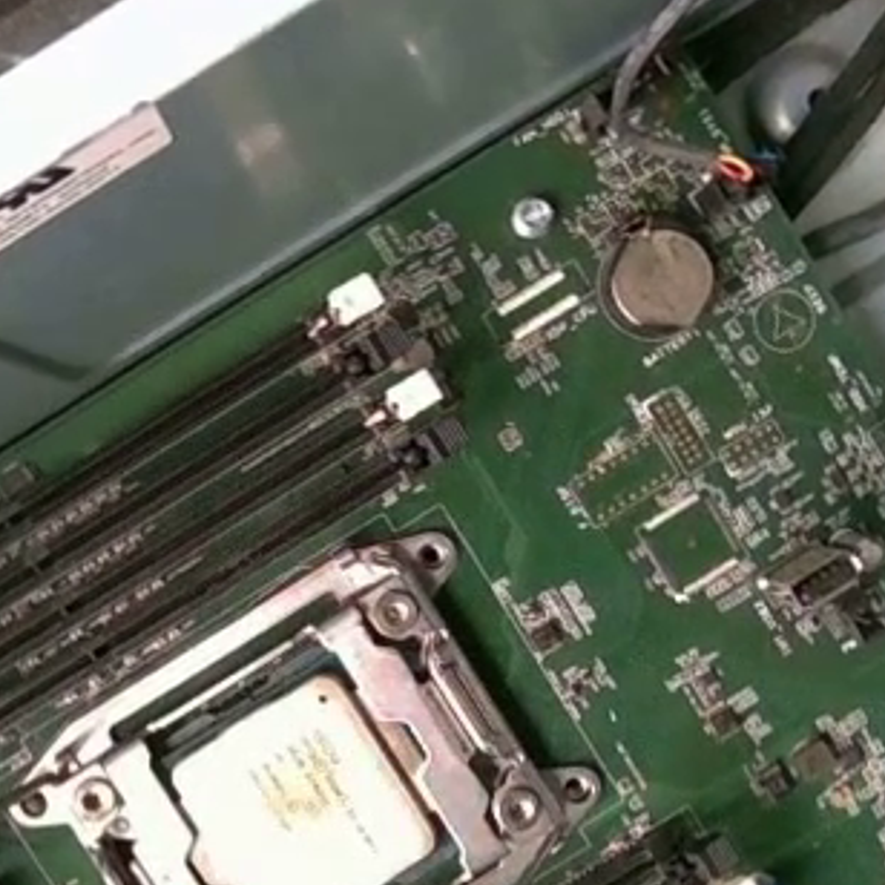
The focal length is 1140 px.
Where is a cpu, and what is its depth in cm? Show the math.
Location: (297, 805)
Opposite edges: (198, 875), (384, 754)
Span in the image = sqrt((384 - 198)^2 + (875 - 754)^2) = 222 px
True span ≈ 4.4 cm
Depth = focal length * true span / span in the image = 1140 * 4.4 / 222 = 22.6 cm
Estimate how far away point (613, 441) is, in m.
0.228
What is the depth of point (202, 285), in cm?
20.7
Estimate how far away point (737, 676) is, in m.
0.230
